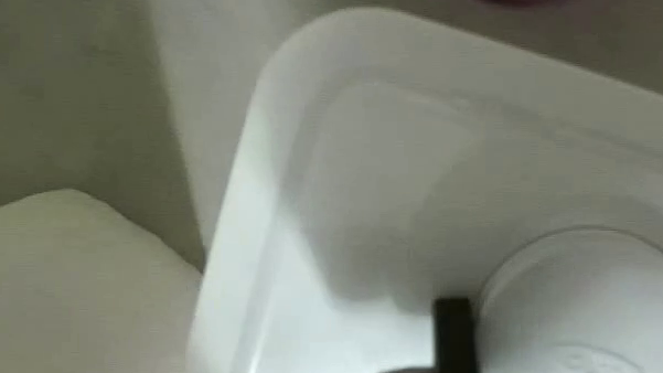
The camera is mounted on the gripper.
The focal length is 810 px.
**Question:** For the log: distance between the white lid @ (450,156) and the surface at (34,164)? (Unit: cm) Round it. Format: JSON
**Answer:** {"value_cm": 22}

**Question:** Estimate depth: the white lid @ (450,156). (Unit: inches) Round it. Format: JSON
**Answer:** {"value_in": 7}

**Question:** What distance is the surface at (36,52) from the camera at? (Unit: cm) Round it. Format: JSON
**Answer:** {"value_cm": 33}

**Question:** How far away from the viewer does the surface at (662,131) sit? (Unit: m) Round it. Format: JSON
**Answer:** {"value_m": 0.16}

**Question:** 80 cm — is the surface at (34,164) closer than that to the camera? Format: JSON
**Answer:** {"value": true}

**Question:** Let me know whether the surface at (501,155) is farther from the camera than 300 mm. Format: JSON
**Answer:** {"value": false}

